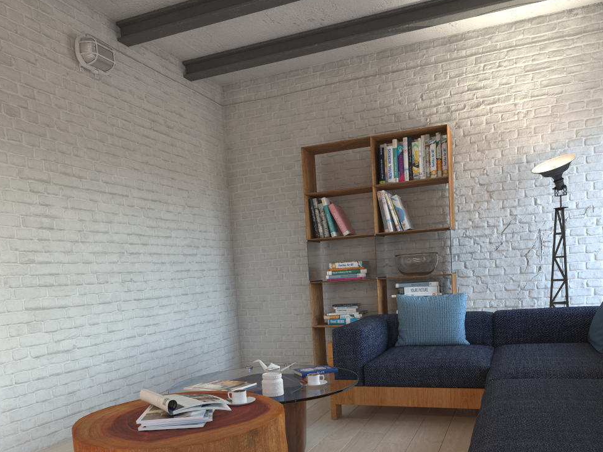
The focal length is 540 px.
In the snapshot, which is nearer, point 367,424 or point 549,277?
point 367,424

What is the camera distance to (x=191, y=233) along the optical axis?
5.17m

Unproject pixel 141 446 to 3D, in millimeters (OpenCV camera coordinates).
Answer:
(-555, 756, 1760)

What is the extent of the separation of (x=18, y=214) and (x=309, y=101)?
124 inches

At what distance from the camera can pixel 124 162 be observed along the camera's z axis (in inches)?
173

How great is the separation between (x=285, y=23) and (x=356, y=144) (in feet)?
3.89

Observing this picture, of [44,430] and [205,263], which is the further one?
[205,263]

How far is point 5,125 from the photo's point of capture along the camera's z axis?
341 cm

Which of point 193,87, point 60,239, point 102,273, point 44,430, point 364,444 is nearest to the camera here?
point 364,444

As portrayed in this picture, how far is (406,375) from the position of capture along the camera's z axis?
132 inches

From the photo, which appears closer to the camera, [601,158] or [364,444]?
[364,444]

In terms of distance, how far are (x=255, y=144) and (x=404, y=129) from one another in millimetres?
1547

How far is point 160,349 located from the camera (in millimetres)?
4491

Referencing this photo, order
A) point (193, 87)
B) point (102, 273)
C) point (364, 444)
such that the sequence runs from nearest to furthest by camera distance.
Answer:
point (364, 444) < point (102, 273) < point (193, 87)

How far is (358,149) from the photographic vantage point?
546cm

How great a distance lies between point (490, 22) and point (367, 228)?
201cm

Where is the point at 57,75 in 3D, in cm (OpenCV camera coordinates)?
(-164, -99, 387)

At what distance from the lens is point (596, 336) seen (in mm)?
3280

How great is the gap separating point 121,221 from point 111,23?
1.51m

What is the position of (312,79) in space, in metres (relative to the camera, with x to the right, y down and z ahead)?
(0.11, -1.41, 5.67)

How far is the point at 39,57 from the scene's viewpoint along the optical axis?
3.76 meters

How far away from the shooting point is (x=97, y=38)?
429cm

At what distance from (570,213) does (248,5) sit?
3.08 m
